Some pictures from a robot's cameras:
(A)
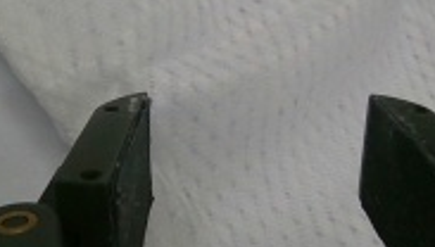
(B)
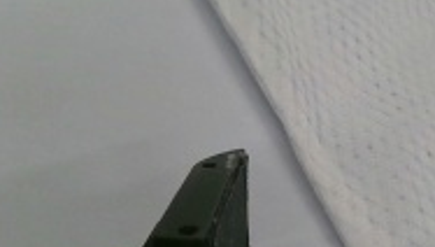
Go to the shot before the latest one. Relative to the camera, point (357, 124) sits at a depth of 169 millimeters.
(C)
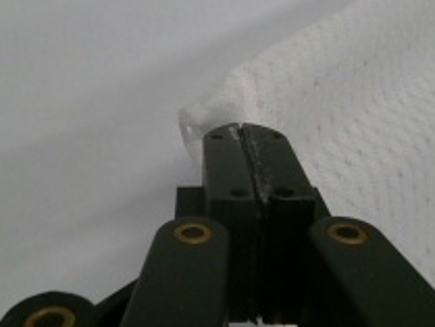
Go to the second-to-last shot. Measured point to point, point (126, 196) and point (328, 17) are 107 millimeters apart.
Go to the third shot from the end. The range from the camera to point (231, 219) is 130 millimeters.
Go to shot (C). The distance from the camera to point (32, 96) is 152 millimeters.
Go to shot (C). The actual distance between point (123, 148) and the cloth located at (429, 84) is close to 137 millimeters.
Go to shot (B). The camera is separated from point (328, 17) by 202 millimeters.
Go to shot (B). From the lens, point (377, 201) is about 162 millimeters away.
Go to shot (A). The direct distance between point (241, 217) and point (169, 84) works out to 39 millimeters.
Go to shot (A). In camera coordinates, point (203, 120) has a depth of 136 millimeters.
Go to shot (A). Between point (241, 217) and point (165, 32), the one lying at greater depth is point (165, 32).
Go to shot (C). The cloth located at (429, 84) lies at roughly 201 millimeters from the camera.
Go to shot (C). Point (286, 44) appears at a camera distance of 177 millimeters.
